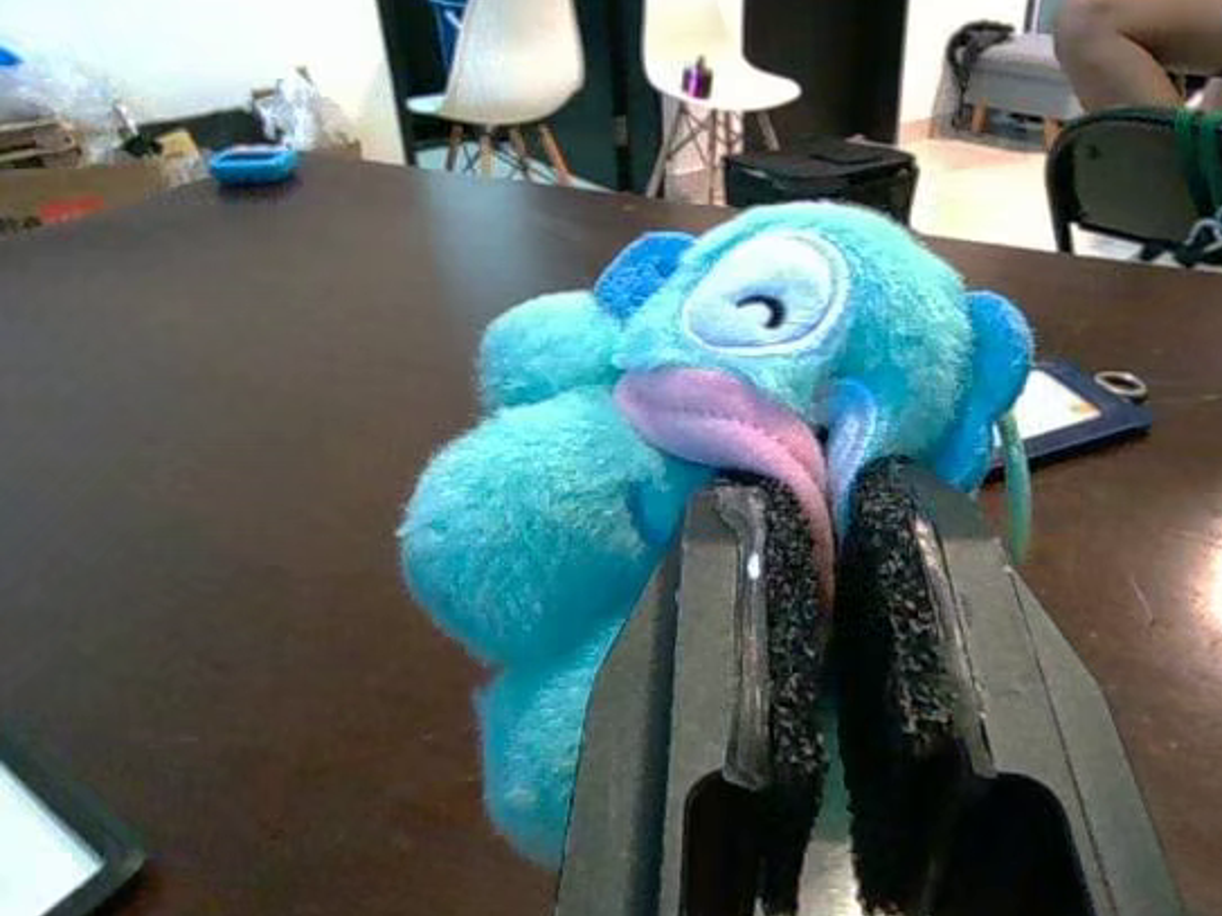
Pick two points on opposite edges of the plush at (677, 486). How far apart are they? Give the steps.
Actual size ≈ 7.3 cm
Edge pixels: (458, 639), (964, 287)
Size in pixels = √((964 - 458)² + (639 - 287)²) = 616 px
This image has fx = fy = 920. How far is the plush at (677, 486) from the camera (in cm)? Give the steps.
Depth = focal length × actual size / size in pixels = 920 × 7.3 / 616 = 10.9 cm
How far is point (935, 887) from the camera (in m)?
0.07
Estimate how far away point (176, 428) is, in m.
0.43
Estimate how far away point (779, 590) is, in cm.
8.1
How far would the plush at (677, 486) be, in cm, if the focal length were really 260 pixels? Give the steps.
Depth = focal length × actual size / size in pixels = 260 × 7.3 / 616 = 3.1 cm
